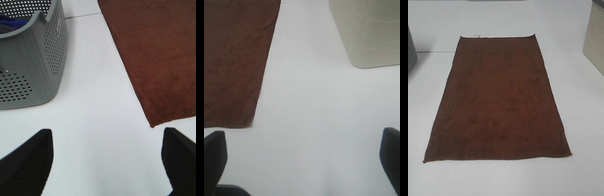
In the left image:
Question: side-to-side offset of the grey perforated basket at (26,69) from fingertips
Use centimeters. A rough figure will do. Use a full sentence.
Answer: Centering the tool tip on the grey perforated basket at (26,69) calls for a sideways translation of 14 cm to the left.

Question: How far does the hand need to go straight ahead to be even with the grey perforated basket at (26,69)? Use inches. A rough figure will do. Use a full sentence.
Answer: The along-axis distance from the fingertips to the grey perforated basket at (26,69) works out to 10 in.

